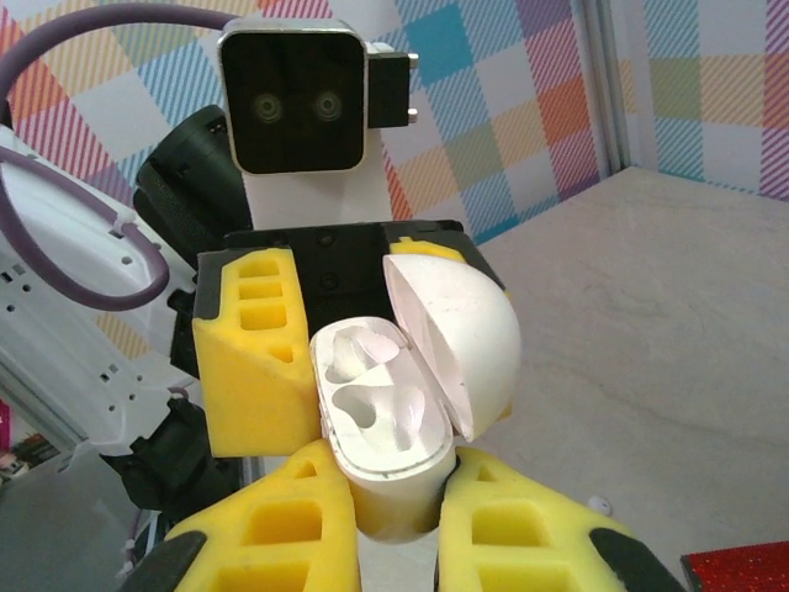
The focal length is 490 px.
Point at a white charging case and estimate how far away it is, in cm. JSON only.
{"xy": [414, 382], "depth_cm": 8.6}
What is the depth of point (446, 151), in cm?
76.7
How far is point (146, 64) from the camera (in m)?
0.61
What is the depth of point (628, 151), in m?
0.83
